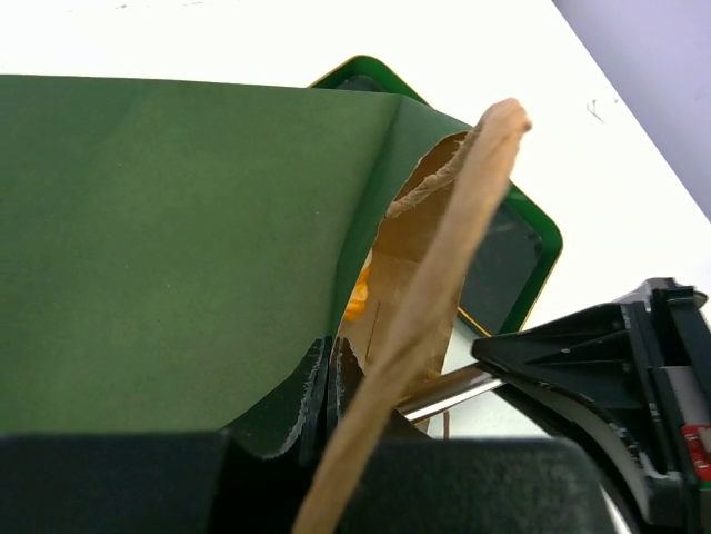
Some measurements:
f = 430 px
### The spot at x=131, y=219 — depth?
Approximately 19.4 centimetres

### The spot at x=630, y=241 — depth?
Approximately 56.7 centimetres

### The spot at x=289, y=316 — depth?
Approximately 18.1 centimetres

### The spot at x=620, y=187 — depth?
Approximately 60.5 centimetres

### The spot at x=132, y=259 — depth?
Approximately 19.1 centimetres

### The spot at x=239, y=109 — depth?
Approximately 19.8 centimetres

